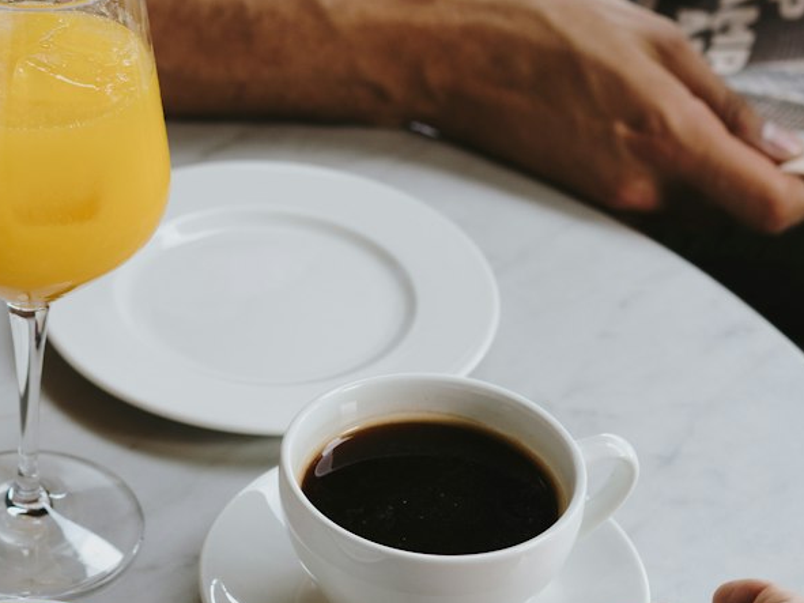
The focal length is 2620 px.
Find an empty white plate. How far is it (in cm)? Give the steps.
Pixel: (278, 297)
Opposite edges: (49, 331), (489, 267)
Span in the image = √((489 - 49)² + (331 - 267)²) = 445 px
True span ≈ 16.7 cm
Distance = focal length × true span / span in the image = 2620 × 16.7 / 445 = 98.3 cm
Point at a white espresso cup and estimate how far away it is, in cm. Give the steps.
Pixel: (438, 581)
Opposite edges: (299, 554), (635, 466)
Span in the image = √((635 - 299)² + (554 - 466)²) = 347 px
True span ≈ 10.5 cm
Distance = focal length × true span / span in the image = 2620 × 10.5 / 347 = 79.3 cm
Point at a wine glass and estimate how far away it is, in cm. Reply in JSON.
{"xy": [33, 208], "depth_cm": 82.7}
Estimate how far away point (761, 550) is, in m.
0.869
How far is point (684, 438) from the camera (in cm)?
91.9
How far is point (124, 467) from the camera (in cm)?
91.1
